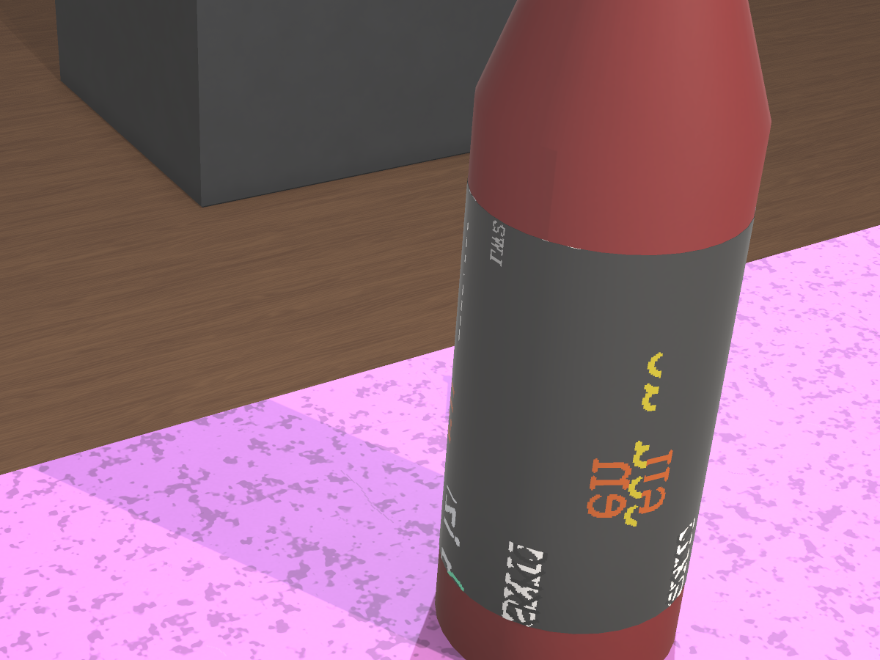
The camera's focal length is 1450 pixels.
How far is the spot at x=445, y=414 from where the picture was taken?
A: 29 inches
B: 6 inches
C: 14 inches
D: 63 inches
=> C
Looking at this photo, what's the depth of the spot at x=221, y=454?
A: 34 inches
B: 21 inches
C: 13 inches
=> C
Give me the depth of the spot at x=318, y=3.
A: 173 inches
B: 84 inches
C: 355 inches
=> B
Less than 30 inches from the camera: is that where the spot at x=331, y=430 is?
A: Yes
B: No
=> A
Is the distance from the camera to the spot at x=103, y=20 smaller than the distance from the camera to the spot at x=373, y=400?
A: Yes
B: No
=> B
Could you check if the spot at x=732, y=356 is closer to the camera than 30 inches?
A: Yes
B: No
=> A
Compute the norm of the vector from the spot at x=732, y=356 to the spot at x=103, y=20.
A: 84 inches
B: 39 inches
=> A
